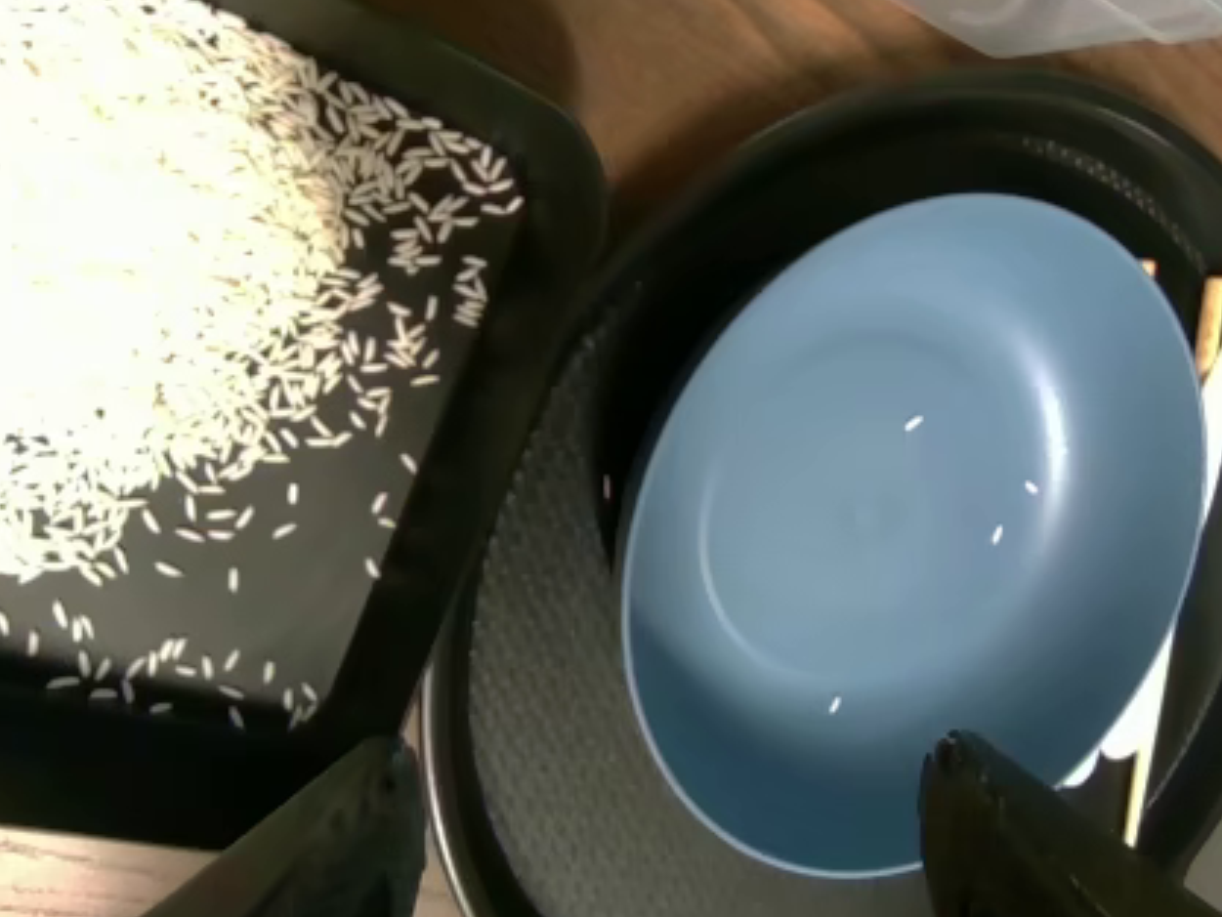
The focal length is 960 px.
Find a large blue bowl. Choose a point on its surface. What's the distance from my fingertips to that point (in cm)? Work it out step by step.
Where the fingertips would meet: pixel (665, 785), depth ≈ 9.5 cm
Large blue bowl: pixel (912, 522), depth ≈ 32.1 cm
Forward = object depth - fingertip depth = 32.1 - 9.5 = 22.6 cm
Right of the fingertips ≈ 8.1 cm
Down from the fingertips ≈ -0.9 cm
Total distance = √(forward² + right² + down²) = √(22.6² + 8.1² + (-0.9)²) = 24.0 cm
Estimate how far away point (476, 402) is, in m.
0.251
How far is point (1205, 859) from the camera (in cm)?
42.8
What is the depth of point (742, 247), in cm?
27.5
